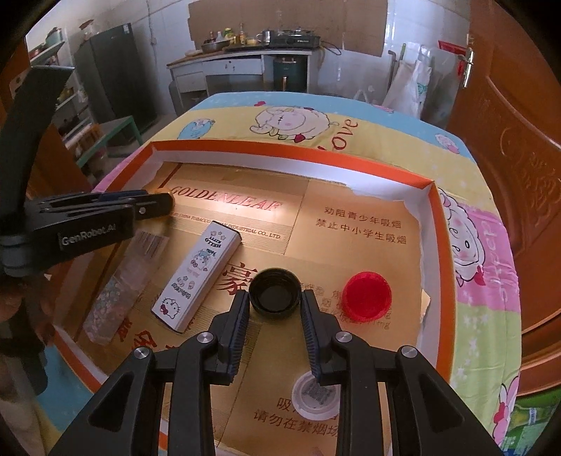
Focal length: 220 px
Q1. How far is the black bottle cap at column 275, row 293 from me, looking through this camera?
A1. roughly 0.121 m

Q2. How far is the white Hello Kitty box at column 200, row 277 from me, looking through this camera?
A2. roughly 0.126 m

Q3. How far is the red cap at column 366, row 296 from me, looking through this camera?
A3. roughly 0.115 m

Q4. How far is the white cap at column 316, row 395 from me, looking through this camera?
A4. roughly 0.091 m

